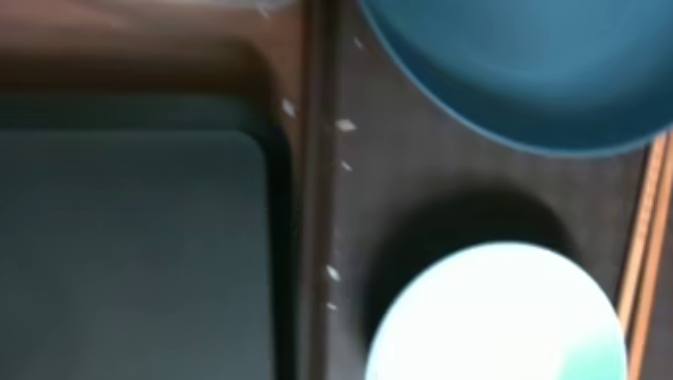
Input: Based on this photo, what's the distance between the surface at 153,377 and the surface at 582,179? Answer in mm. No need to be exact.
Output: 226mm
Input: Need depth of the surface at 398,353 from the camera. Answer in mm. No need to be exact.
Output: 295mm
Input: Let me check the distance from the surface at 544,57 to the surface at 398,353. Answer in mm. No need to be exact.
Output: 162mm
Input: Let me know the depth of the surface at 548,112. Answer in mm. No need to be exact.
Output: 299mm
Input: What depth does the camera see the surface at 544,57 at? Answer in mm. No need to be exact.
Output: 310mm
Input: Give the depth of the surface at 582,179 relative to the camera. Answer in mm. No need to be exact.
Output: 315mm
